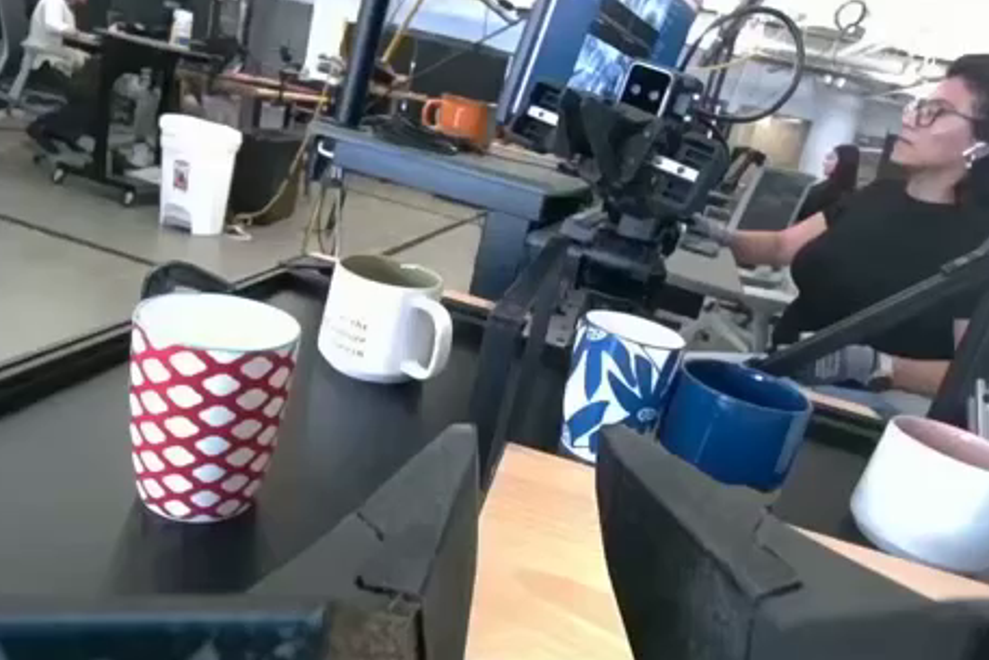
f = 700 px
Operator: To centre the pink-patterned mug at (213, 364) in a zoomed-in view, which direction should the view window pan, left or right?
Robot: left
Operator: Which side of the patterned mug at (626, 355) needs a block so the white handle can't slide sideways into it, right or left, from the camera's view?
Robot: left
Operator: In image pixels, stepping by dx = x of the pink-patterned mug at (213, 364) minus x of the white handle moves you which way, left or right?
Robot: left
Operator: If the camera focused exactly on the pink-patterned mug at (213, 364), would the white handle be blurred because it lies in front of the focus or behind the focus?
Robot: behind the focus
Operator: Would a stick that only spans the distance from the camera to the pink-patterned mug at (213, 364) be long enough to touch the white handle from the camera?
Robot: no
